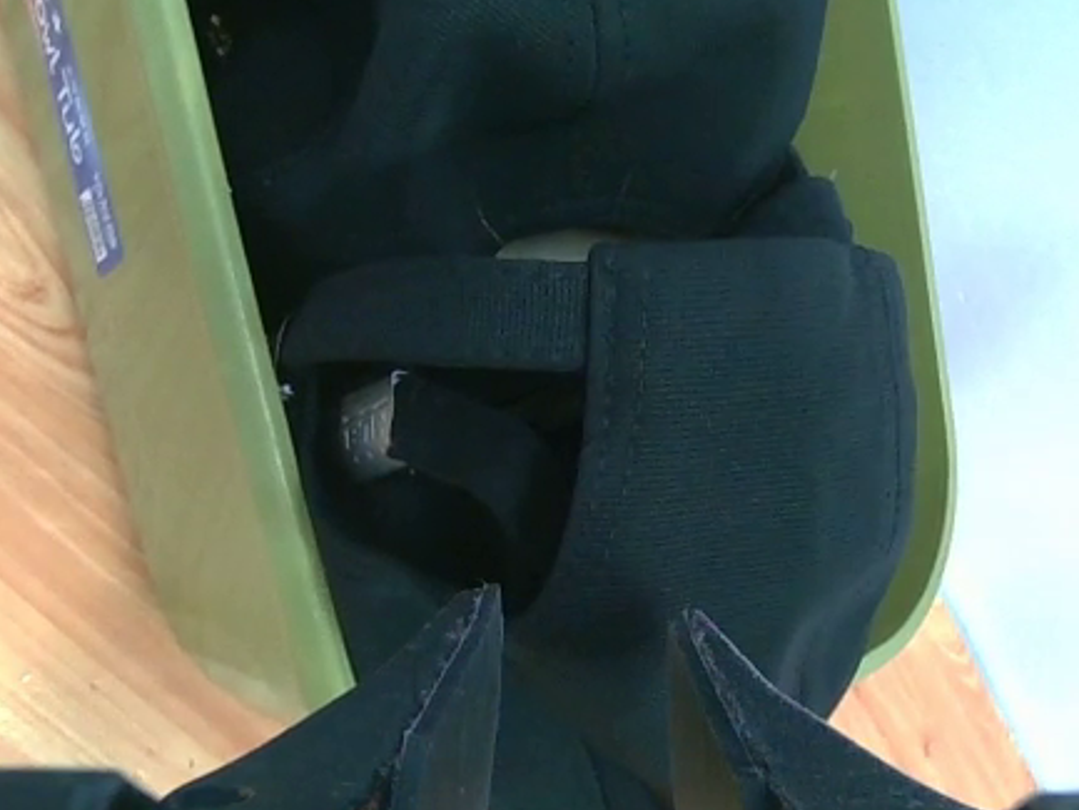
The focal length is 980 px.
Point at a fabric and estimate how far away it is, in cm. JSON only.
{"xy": [646, 429], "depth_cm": 15.1}
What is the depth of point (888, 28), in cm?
35.2
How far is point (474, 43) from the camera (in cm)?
16.5
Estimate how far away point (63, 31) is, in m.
0.237
